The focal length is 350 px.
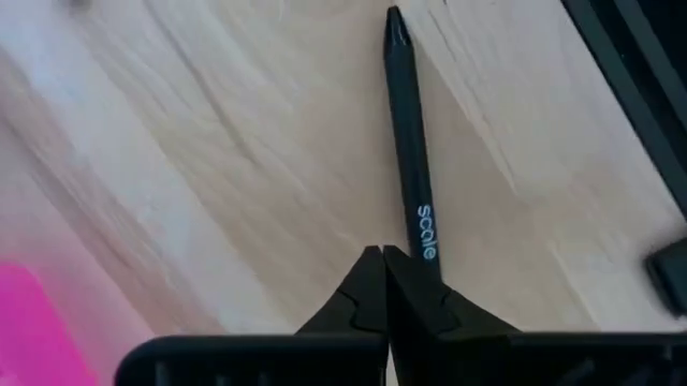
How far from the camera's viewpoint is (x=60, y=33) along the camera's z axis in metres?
0.112

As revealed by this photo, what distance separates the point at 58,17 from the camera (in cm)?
11.2

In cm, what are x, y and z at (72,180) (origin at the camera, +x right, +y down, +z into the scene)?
(-9.6, -0.6, 12.0)

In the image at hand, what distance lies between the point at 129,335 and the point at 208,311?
3.2 centimetres

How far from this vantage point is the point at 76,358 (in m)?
0.129

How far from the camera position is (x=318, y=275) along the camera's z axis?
12.3cm

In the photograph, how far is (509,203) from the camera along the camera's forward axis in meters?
0.116

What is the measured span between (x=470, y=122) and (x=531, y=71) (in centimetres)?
2.5

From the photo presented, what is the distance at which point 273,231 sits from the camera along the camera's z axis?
0.121 meters

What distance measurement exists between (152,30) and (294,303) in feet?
0.339

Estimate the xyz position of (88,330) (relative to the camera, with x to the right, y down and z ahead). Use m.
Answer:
(-0.096, 0.050, 0.128)

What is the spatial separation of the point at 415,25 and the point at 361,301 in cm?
8.7

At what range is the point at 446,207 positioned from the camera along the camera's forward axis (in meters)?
0.116

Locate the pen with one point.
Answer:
(408, 160)

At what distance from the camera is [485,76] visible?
11.0cm
